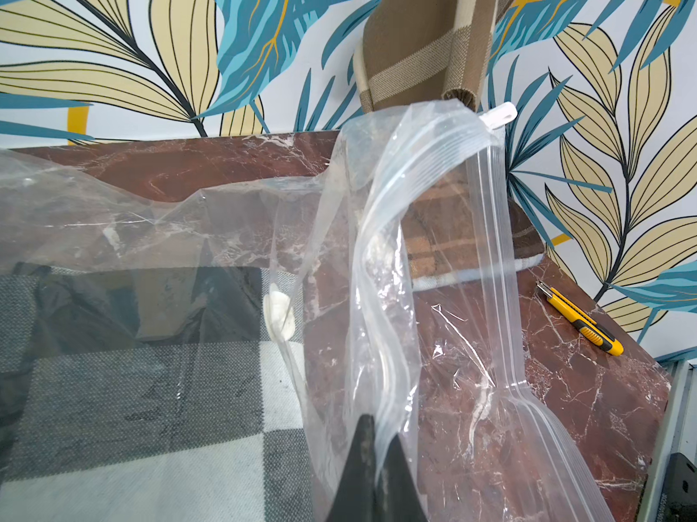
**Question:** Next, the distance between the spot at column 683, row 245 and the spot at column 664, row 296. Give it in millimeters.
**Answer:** 93 mm.

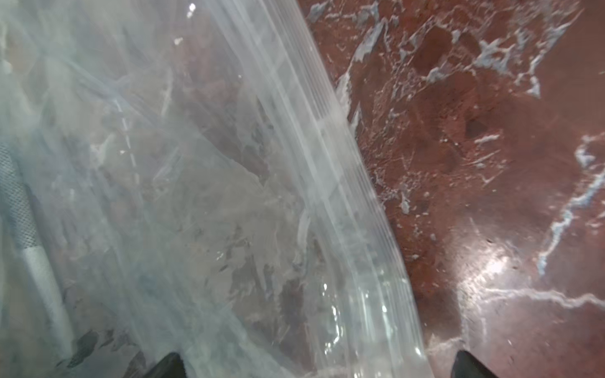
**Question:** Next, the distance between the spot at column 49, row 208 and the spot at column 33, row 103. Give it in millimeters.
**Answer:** 70 mm.

